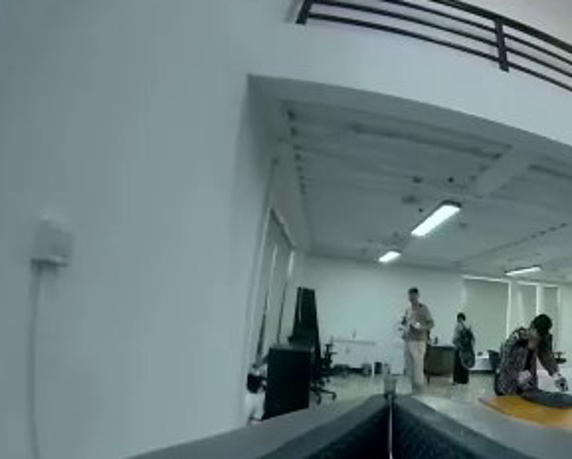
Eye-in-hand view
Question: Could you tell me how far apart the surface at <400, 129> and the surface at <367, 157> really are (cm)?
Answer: 55.7 cm

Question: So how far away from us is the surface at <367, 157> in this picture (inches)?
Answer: 104.1 in

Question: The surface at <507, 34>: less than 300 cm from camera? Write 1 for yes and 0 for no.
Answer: 1

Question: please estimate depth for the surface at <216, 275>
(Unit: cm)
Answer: 169.5 cm

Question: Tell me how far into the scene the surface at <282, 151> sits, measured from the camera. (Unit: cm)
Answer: 274.3 cm

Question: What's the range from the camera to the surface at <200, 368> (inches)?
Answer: 59.5 in

